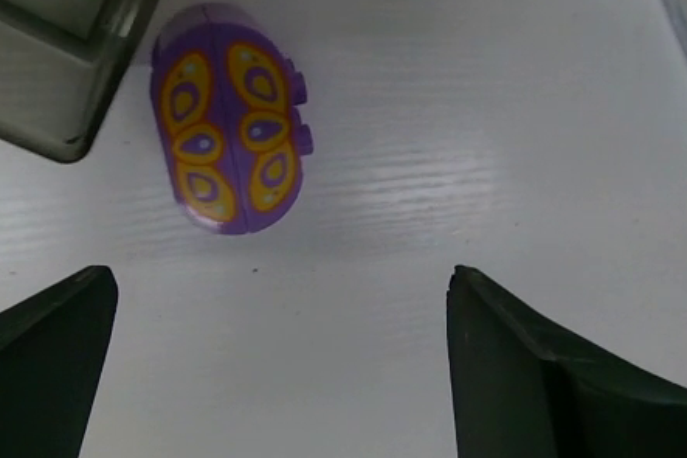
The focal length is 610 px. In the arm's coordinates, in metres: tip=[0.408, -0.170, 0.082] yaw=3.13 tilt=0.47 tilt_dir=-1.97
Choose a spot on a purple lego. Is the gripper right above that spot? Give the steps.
Purple lego: at (228, 93)
Going straight down, the gripper lands at: (242, 218)
Offset right in the image ≈ -0.002 m
Offset up in the image ≈ 0.038 m
Image right, in the arm's axes = (cos(yaw), sin(yaw)) = (cos(3.13), sin(3.13)) = (-1.000, 0.012)
Image up, in the arm's axes = (-sin(yaw), cos(yaw)) = (-0.012, -1.000)
Move = offset right × image right + offset up × image up = -0.002 × (-1.000, 0.012) + 0.038 × (-0.012, -1.000) = (0.002, -0.038) m
Target = tip + move = (0.408, -0.170) + (0.002, -0.038) = (0.410, -0.208) m
Length of the move = √(0.002² + (-0.038)²) = 0.038 m
Lined up (within 0.02 m)? 0.038 ≥ 0.02, so no
